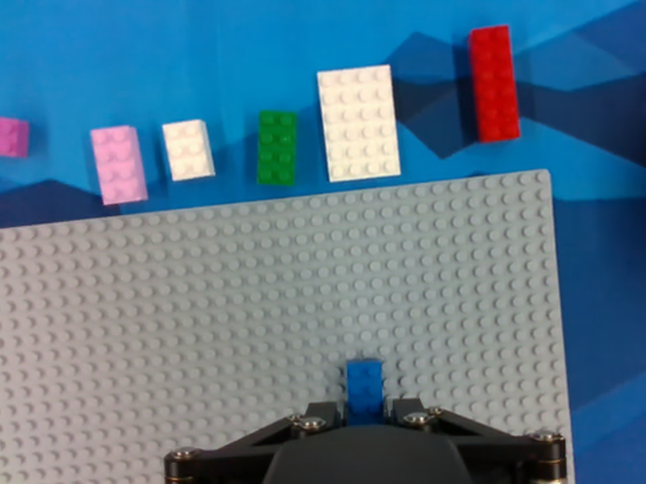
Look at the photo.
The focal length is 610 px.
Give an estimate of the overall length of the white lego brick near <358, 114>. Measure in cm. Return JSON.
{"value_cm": 4.8}
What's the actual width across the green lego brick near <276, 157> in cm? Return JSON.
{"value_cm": 1.6}
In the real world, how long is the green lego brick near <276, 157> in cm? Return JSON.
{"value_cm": 3.1}
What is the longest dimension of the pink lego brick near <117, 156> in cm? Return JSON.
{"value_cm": 3.2}
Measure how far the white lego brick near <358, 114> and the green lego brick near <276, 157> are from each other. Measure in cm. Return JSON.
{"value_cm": 4.1}
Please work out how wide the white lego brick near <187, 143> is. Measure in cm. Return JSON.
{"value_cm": 1.8}
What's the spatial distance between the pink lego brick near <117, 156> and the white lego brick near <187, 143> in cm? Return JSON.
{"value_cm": 3.1}
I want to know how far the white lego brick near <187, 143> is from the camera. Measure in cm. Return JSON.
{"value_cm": 26.4}
